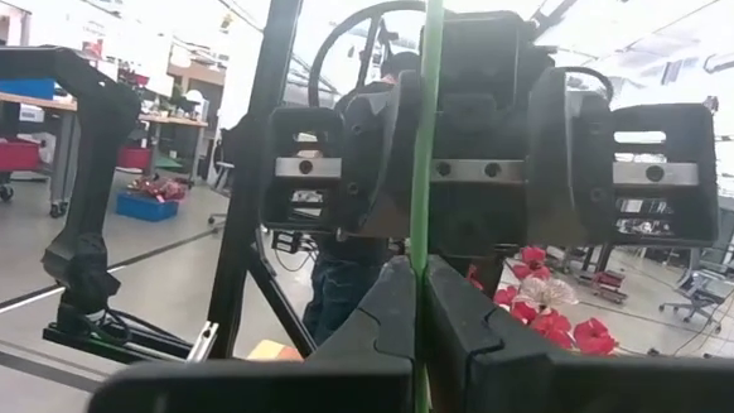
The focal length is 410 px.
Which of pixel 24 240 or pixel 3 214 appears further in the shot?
pixel 3 214

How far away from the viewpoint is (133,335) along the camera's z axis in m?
0.673

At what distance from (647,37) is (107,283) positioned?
17.102ft

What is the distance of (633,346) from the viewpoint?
10.965 feet

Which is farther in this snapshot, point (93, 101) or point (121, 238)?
point (121, 238)

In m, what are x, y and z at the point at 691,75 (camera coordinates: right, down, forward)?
(3.377, -1.362, 4.140)

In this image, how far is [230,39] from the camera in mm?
4911

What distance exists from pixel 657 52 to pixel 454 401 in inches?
214.78

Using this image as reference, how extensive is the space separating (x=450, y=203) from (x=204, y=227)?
14.132 ft

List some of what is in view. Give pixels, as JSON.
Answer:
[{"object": "green stem", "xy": [419, 225]}]

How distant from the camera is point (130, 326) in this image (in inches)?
27.39

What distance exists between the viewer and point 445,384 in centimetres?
7.6

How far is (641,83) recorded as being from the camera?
4368mm

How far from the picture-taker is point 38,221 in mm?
3249

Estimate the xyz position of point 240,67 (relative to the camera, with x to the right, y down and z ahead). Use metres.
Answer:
(-1.521, -1.667, 4.960)

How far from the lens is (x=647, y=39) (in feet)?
13.775

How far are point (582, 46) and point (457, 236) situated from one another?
505.9 centimetres

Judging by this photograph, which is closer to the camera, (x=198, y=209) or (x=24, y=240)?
(x=24, y=240)
